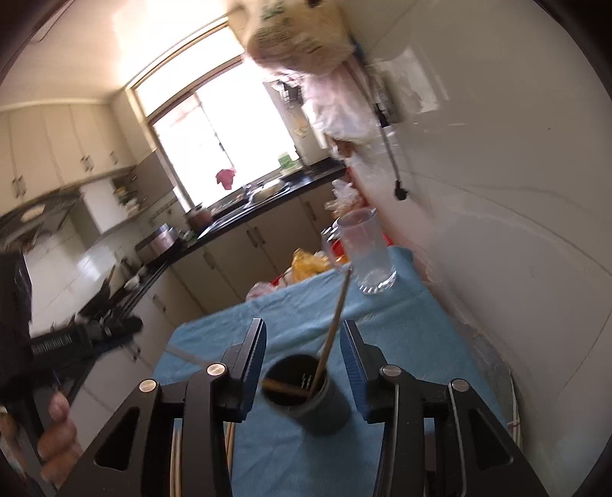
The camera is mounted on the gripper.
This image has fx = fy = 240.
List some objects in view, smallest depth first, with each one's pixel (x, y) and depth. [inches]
1. dark gray cup: [328, 410], 8.8 in
2. wooden chopstick: [270, 384], 9.5 in
3. clear glass mug: [360, 233], 15.5 in
4. white plastic bag: [336, 104], 20.3 in
5. black power plug: [401, 194], 22.4 in
6. yellow plastic bag: [305, 265], 34.7 in
7. white plastic bag: [260, 288], 40.0 in
8. white plastic bag: [348, 198], 45.6 in
9. pink cloth: [225, 177], 65.8 in

